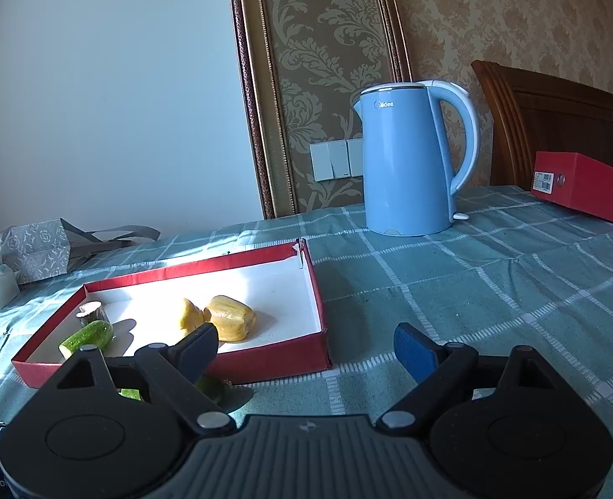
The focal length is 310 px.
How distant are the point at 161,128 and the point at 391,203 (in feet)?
1.990

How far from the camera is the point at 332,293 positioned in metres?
0.335

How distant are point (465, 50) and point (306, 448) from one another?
3.352 ft

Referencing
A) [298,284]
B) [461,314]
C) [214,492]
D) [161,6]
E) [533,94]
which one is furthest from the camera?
[533,94]

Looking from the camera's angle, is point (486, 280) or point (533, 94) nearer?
point (486, 280)

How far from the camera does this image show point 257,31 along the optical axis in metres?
0.611

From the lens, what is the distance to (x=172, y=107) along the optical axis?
693 millimetres

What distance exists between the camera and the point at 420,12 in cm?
66.8

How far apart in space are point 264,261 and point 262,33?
571 millimetres

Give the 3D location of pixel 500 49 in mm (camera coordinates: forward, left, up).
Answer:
(710, -613, 636)

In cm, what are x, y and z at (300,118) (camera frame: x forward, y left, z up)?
(69.5, 1.4, 30.4)

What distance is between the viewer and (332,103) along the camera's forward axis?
69.1cm

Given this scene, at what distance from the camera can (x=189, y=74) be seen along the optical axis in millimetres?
670

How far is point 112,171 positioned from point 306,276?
2.284ft

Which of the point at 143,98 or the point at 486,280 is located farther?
the point at 143,98

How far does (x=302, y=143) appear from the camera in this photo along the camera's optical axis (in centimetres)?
71.2

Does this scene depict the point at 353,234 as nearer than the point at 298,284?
No

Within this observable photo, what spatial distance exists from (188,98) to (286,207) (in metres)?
0.377

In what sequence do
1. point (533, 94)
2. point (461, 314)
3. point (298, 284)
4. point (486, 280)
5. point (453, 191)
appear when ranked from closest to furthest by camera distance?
1. point (461, 314)
2. point (486, 280)
3. point (298, 284)
4. point (453, 191)
5. point (533, 94)

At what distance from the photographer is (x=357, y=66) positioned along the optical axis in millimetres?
668

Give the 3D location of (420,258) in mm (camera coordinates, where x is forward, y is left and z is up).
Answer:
(380, -144, -12)

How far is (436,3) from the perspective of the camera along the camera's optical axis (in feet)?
2.161

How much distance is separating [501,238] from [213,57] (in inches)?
29.01
